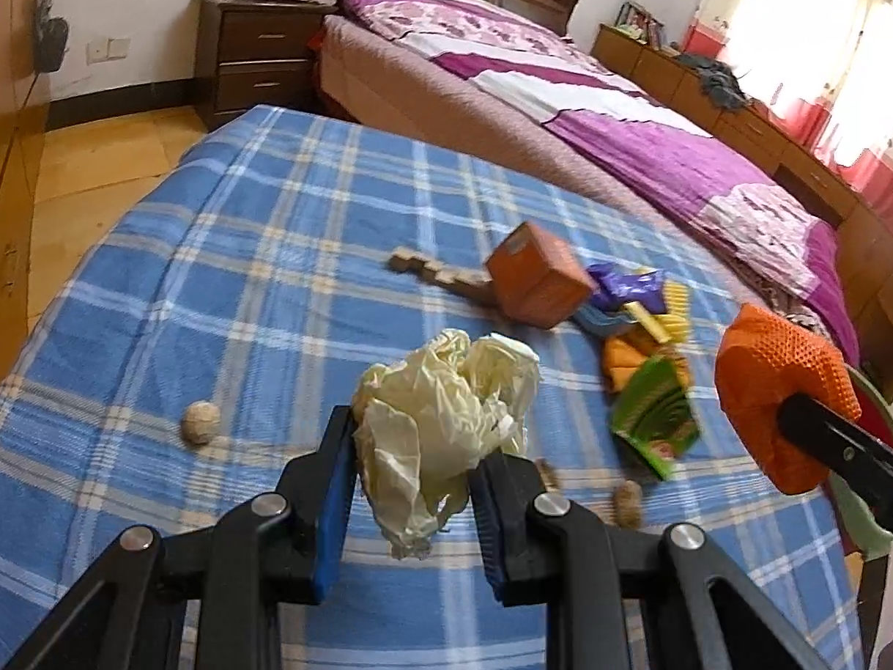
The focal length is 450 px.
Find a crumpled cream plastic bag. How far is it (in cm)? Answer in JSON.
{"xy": [445, 407], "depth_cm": 9.3}
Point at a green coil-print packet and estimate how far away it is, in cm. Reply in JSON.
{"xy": [653, 414], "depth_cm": 23.6}
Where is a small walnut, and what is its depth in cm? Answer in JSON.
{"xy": [201, 423], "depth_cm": 17.0}
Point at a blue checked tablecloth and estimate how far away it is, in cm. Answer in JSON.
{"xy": [247, 289], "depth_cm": 24.2}
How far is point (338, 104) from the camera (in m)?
1.489
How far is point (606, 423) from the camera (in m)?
0.245
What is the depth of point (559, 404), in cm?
24.6
